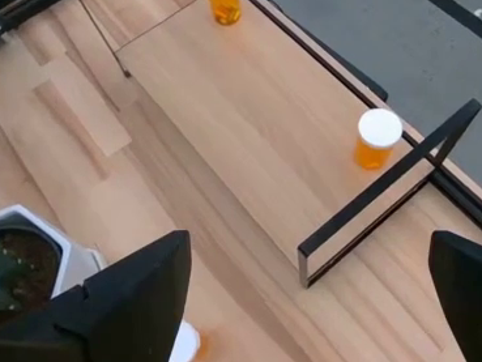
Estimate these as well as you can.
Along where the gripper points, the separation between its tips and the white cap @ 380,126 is 33 centimeters.
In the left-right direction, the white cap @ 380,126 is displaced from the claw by 10 centimeters to the right.
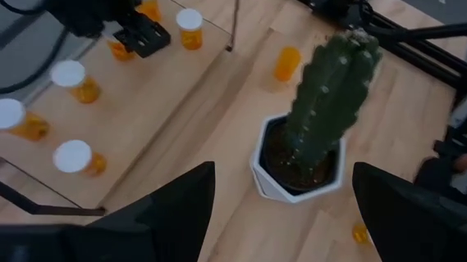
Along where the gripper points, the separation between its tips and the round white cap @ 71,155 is 22 centimeters.
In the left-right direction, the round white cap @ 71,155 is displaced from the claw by 27 centimeters to the left.
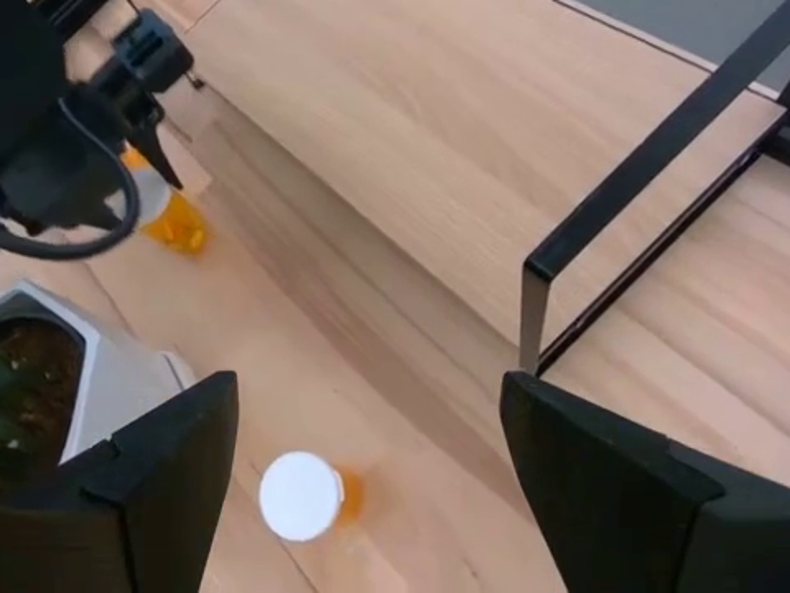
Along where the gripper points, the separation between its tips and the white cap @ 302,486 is 14 centimeters.
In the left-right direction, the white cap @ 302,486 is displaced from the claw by 2 centimeters to the left.
